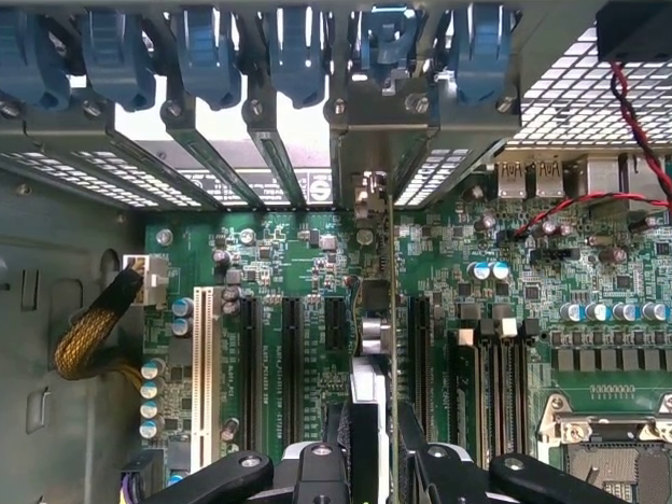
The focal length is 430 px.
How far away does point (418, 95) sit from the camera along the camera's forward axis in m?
0.102

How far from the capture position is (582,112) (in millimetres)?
144

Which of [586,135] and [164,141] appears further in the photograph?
[586,135]

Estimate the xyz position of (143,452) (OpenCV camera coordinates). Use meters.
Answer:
(-0.093, 0.097, 0.202)

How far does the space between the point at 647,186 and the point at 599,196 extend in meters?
0.032

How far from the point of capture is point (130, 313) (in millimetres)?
202

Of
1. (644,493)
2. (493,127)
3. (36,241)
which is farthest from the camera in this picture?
(644,493)

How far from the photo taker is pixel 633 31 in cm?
7.8

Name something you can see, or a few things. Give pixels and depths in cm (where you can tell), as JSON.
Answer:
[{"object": "gpu", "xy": [372, 349]}, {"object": "green motherboard", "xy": [499, 327], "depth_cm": 19.1}, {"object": "blue slot clips", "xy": [208, 58], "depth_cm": 9.0}, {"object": "red wire", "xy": [623, 78]}]

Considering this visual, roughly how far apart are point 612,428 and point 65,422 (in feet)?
0.798

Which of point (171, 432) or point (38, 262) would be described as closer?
point (38, 262)

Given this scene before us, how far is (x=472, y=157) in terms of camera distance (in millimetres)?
128

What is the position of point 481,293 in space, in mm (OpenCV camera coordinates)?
(73, 21, 210)

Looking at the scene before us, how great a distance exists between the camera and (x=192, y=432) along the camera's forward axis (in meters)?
0.195

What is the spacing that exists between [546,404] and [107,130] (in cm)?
21.6

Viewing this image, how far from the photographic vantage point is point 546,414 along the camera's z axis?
0.668ft

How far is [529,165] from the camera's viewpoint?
0.198 metres

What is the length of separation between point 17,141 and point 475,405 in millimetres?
203
